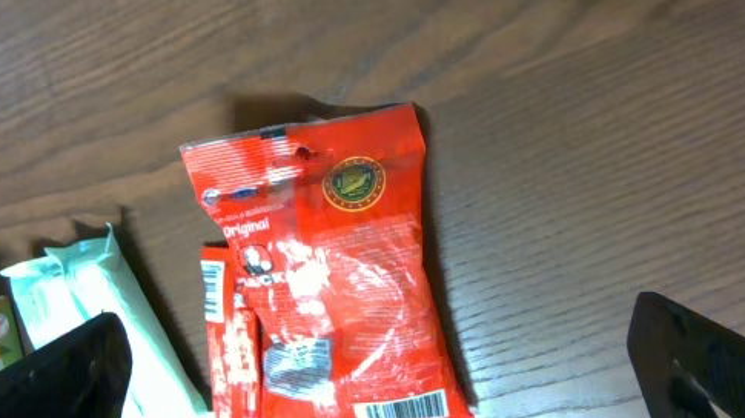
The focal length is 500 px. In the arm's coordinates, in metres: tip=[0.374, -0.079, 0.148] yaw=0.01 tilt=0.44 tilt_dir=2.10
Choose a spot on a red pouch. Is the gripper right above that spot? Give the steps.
Red pouch: at (232, 320)
Where the gripper would land: (439, 219)
Error right in the picture ≈ -0.110 m
Error up in the picture ≈ -0.060 m
Picture right, in the arm's axes = (cos(yaw), sin(yaw)) = (cos(0.01), sin(0.01)) = (1.000, 0.010)
Picture up, in the arm's axes = (-sin(yaw), cos(yaw)) = (-0.010, 1.000)
Move = error right × picture right + error up × picture up = -0.110 × (1.000, 0.010) + (-0.060) × (-0.010, 1.000) = (-0.109, -0.061) m
Target = tip + move = (0.374, -0.079) + (-0.109, -0.061) = (0.265, -0.140) m
Distance to move = √((-0.109)² + (-0.061)²) = 0.125 m
Lined up (within 0.02 m)? 0.125 ≥ 0.02, so no
